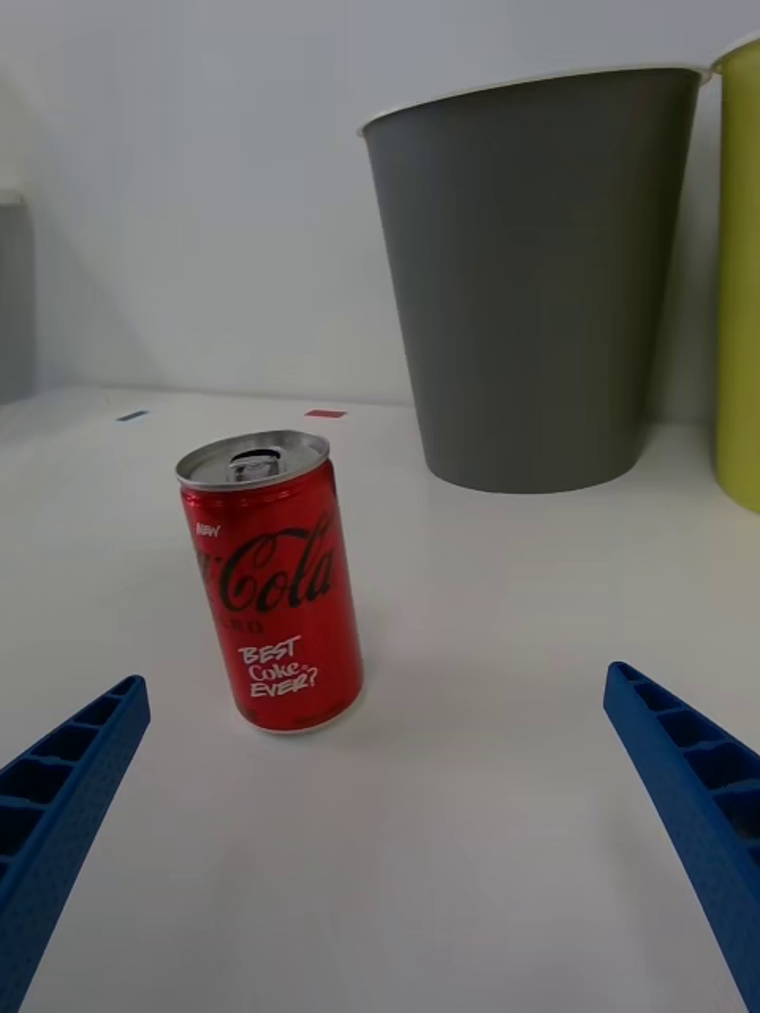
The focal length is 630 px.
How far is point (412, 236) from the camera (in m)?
0.36
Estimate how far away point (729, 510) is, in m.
0.36
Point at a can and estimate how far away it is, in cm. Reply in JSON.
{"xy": [274, 581], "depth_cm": 20.0}
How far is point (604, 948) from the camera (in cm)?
15.0
